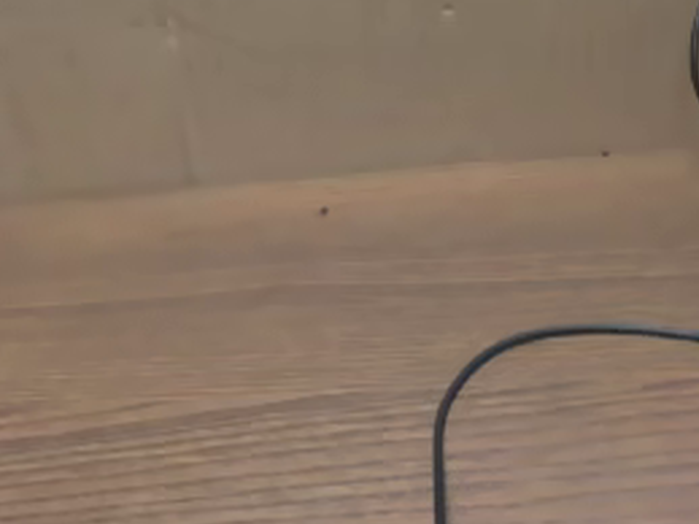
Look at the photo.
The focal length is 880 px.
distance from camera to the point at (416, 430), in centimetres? Depth: 38.9 centimeters.
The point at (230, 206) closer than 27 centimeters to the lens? no
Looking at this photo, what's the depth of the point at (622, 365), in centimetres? It's roughly 41.2 centimeters from the lens.
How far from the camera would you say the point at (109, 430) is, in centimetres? Roughly 41.3 centimeters.
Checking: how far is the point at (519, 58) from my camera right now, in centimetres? About 59.2 centimeters.
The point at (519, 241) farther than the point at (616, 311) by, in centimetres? Something like 7.3 centimeters.
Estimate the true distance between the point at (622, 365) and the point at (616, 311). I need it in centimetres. ~4.5 centimeters
